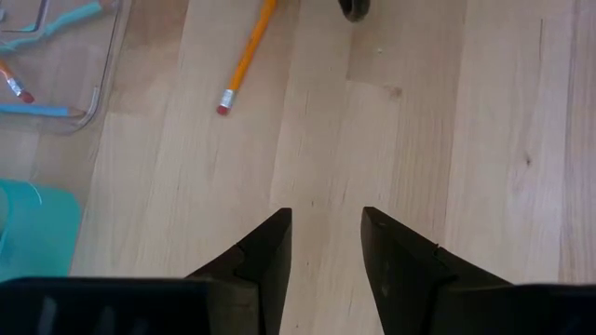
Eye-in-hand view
**Tell the distance of the fingers tips to the orange pencil at (226, 101). (in mm)**
166

**Tell the distance of the fingers tips to the teal bin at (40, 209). (in mm)**
191

